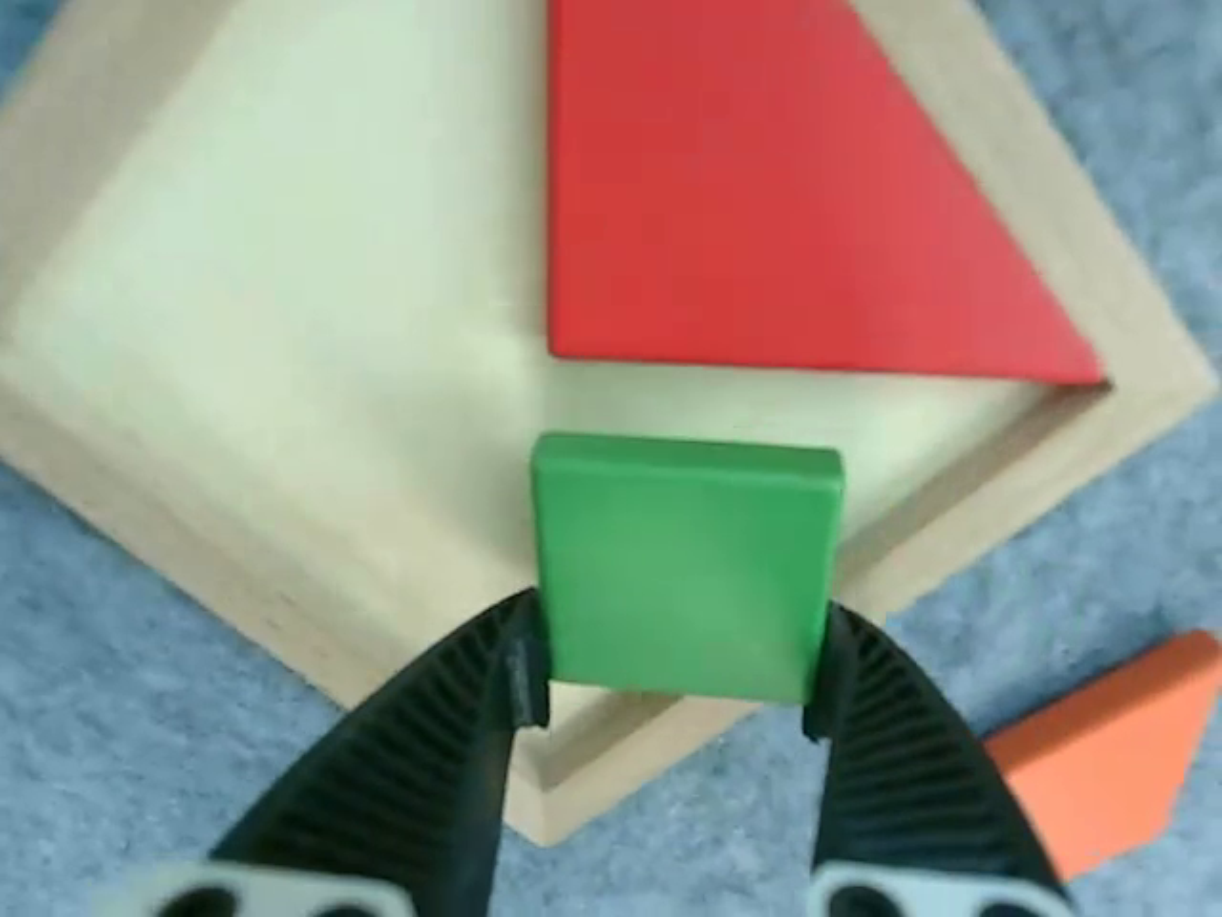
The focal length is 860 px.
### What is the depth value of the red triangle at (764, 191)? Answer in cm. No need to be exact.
10

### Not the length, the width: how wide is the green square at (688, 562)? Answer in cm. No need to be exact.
4

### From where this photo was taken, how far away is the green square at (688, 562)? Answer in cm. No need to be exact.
10

